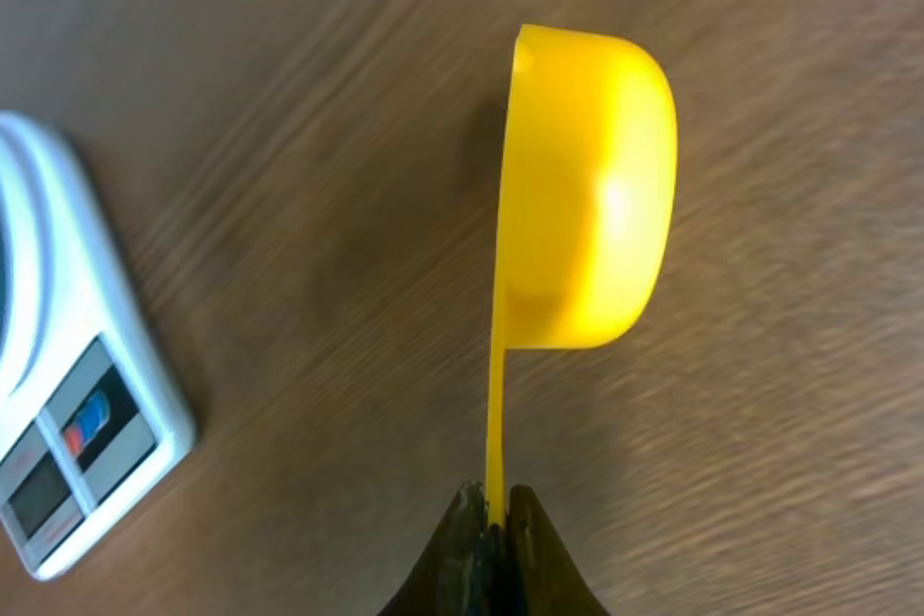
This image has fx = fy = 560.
How far away from the fingertips is the scale at pixel (76, 413)?
(A) 12.6 cm
(B) 24.9 cm
=> B
the 3d offset from hand to the yellow scoop at pixel (589, 130) in hand frame
(A) right by 1.6 cm; down by 5.8 cm; forward by 3.8 cm
(B) right by 1.6 cm; up by 5.8 cm; forward by 3.8 cm
=> B
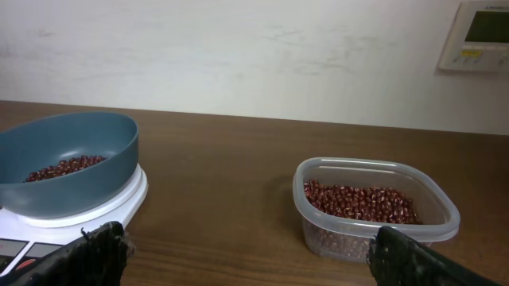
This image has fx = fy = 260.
How far away from the fingertips is the bowl at pixel (60, 137)?
(A) 20.5 cm
(B) 38.2 cm
=> B
the 3d offset from hand to the scale at pixel (33, 237) in hand frame
(A) right by 23.6 cm; up by 13.6 cm; forward by 13.4 cm
(B) right by 23.6 cm; down by 13.6 cm; forward by 13.4 cm
(C) left by 23.6 cm; down by 13.6 cm; forward by 13.4 cm
(D) left by 23.6 cm; up by 13.6 cm; forward by 13.4 cm
=> C
